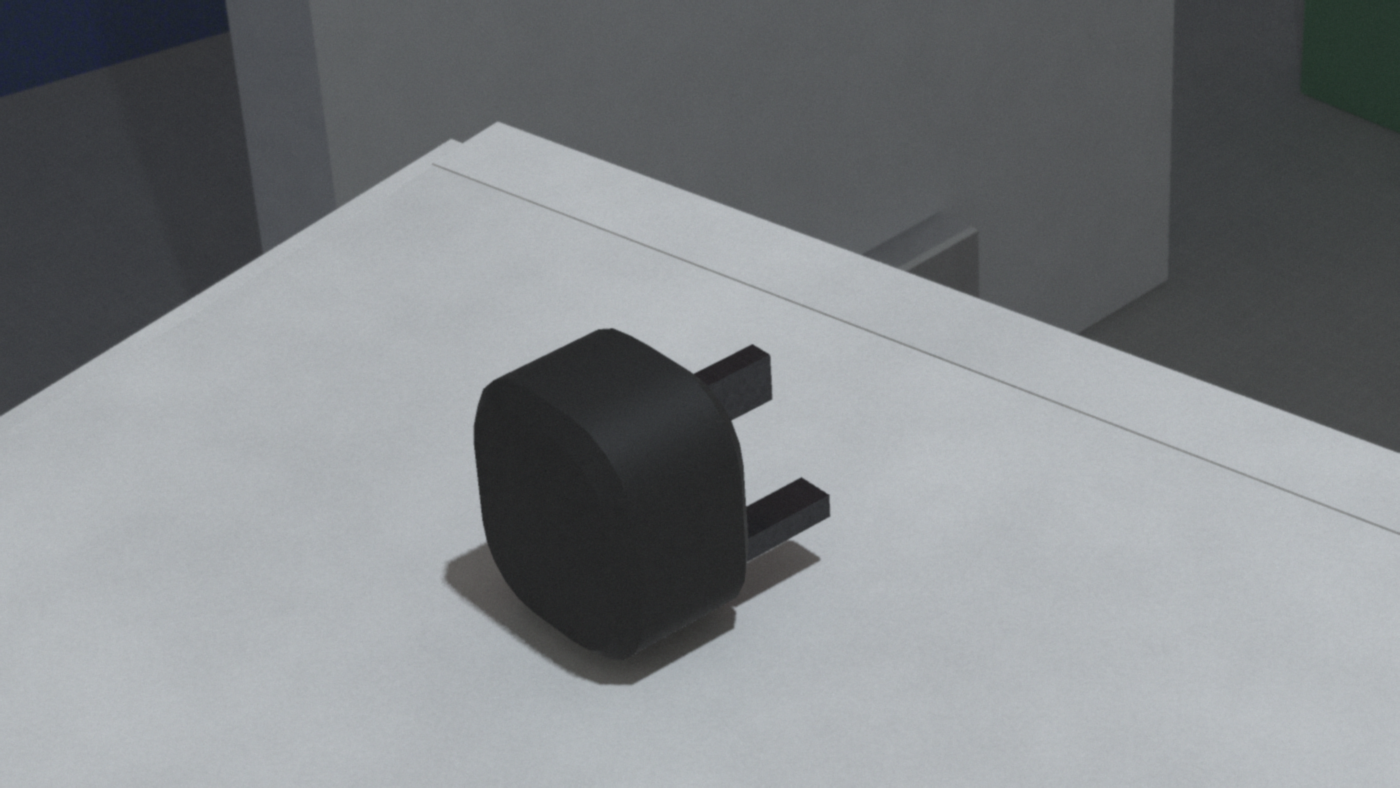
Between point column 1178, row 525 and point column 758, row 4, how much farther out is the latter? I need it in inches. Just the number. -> 79.6
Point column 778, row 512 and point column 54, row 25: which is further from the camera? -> point column 54, row 25
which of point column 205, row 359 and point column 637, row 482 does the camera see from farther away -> point column 205, row 359
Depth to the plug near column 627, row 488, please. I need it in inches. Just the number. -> 18.7
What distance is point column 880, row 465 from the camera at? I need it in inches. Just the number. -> 21.1
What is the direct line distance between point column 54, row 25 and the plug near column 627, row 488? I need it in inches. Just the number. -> 120.8
